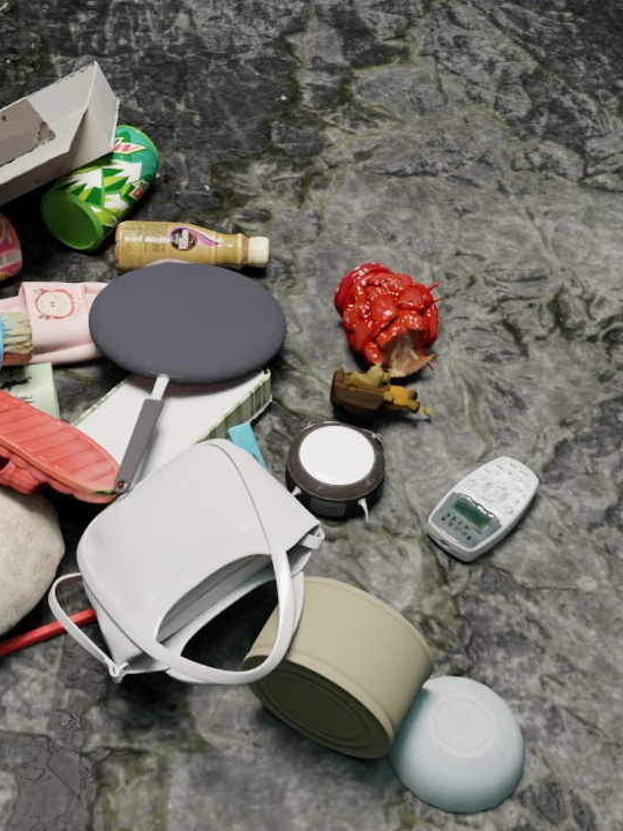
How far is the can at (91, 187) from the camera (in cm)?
121.6
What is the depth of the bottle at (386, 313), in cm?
106.5
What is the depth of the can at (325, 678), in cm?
80.4
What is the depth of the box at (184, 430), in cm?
101.5
